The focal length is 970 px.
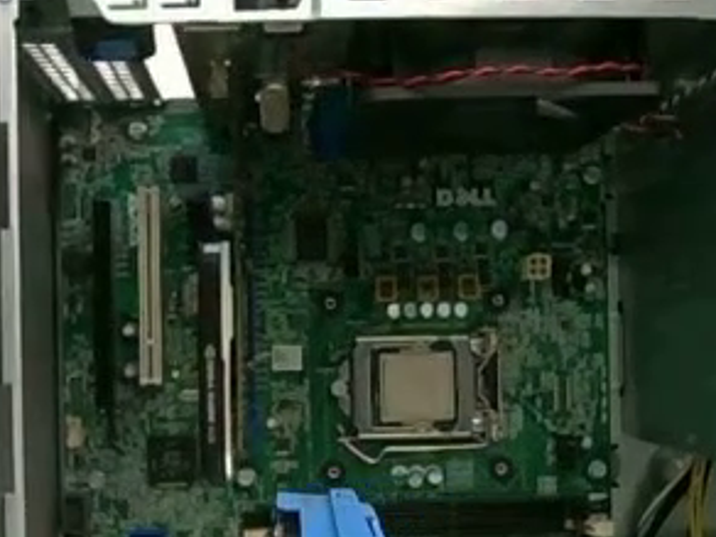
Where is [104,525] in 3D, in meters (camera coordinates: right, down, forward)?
(-0.112, 0.113, 0.413)

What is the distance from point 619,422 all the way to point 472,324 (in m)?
0.082

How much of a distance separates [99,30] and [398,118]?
0.100 metres

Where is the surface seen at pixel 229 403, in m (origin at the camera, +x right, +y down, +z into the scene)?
(-0.048, 0.050, 0.355)

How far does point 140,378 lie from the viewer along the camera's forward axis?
0.407 meters

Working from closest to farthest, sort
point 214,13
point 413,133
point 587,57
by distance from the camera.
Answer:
point 214,13 < point 587,57 < point 413,133

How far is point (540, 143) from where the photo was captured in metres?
0.380

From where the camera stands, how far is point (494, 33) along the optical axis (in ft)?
0.960

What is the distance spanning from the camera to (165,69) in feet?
1.264

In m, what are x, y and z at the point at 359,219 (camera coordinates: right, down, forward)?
(0.000, -0.021, 0.436)

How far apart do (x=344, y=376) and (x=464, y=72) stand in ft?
0.574

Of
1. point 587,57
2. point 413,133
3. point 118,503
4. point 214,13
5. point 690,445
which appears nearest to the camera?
point 214,13

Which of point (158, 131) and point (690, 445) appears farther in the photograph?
point (158, 131)

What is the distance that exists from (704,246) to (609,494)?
0.128 m

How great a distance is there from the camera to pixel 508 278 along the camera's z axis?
0.440 m

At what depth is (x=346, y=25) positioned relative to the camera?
0.950 ft

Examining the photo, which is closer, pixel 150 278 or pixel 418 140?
pixel 418 140

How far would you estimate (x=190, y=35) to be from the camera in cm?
33.4

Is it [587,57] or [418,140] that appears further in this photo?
[418,140]

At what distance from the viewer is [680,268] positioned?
1.273 ft

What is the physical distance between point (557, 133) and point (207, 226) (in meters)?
0.154

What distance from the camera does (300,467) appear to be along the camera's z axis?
0.424 meters

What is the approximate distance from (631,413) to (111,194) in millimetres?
251
